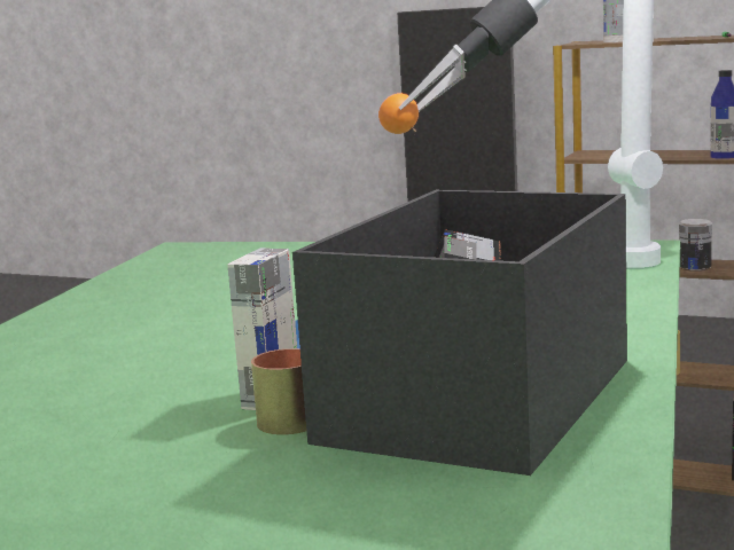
### How far into the scene is the mug @ (279, 392), counting from the camera? Tell me briefly.
The depth of the mug @ (279, 392) is 1.27 metres.

### Estimate the distance that separates the box @ (260, 311) and the mug @ (279, 392). Use a full sentence.
The box @ (260, 311) and the mug @ (279, 392) sit about 0.11 metres from each other.

### Say whether the spot at pixel (1, 410) sits closer to the lens than the spot at pixel (478, 440) does. True or false?
False.

### Depth of the box @ (260, 311) from the viewer? Use a full sentence.
Seen from the camera, the box @ (260, 311) lies at a depth of 1.33 metres.

### camera to the spot at pixel (506, 355) distance pls
Use a full sentence.
Looking through the camera, the spot at pixel (506, 355) is about 1.11 metres away.

### Is it the spot at pixel (507, 337) or the spot at pixel (70, 386) that's farther from the camera? Use a full sentence.
Of the spot at pixel (507, 337) and the spot at pixel (70, 386), the more remote from the camera is the spot at pixel (70, 386).

### For this image, determine the depth of the spot at pixel (557, 169). Use a full sentence.
The spot at pixel (557, 169) lies at roughly 2.63 metres from the camera.

